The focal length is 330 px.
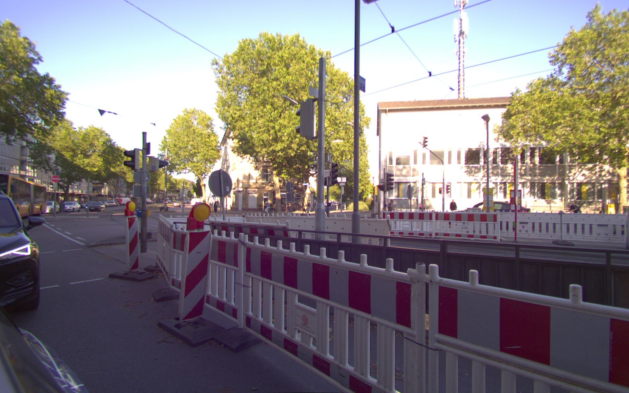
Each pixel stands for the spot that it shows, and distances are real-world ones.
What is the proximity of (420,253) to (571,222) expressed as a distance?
5.84 m

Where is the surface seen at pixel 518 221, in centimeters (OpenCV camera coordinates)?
(736, 90, 1152)

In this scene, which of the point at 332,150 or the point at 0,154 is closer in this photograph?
the point at 332,150

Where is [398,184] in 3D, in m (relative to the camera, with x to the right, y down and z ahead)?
(10.40, -1.18, 38.27)

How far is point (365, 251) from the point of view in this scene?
32.9 feet

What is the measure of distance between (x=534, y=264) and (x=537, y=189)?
33.8m

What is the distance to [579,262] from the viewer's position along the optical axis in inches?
327

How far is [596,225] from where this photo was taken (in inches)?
421

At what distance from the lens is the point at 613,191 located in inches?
1501

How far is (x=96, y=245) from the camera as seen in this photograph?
10.3 metres

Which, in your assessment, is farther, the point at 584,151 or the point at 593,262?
the point at 584,151

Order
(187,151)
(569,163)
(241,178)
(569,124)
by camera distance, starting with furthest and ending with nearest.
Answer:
(187,151)
(241,178)
(569,163)
(569,124)

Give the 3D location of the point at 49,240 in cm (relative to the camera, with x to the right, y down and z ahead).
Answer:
(-987, 167, 1243)

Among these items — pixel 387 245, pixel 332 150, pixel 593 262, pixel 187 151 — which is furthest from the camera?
pixel 187 151

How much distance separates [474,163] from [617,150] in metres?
13.0

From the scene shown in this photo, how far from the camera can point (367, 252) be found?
10.0 meters

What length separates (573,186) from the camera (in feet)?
115

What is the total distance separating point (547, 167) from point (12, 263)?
42832 millimetres

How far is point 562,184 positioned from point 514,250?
30.0 m

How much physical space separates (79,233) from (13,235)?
12911mm

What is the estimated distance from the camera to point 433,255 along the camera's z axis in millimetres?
9280

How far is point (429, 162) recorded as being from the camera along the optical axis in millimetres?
37380
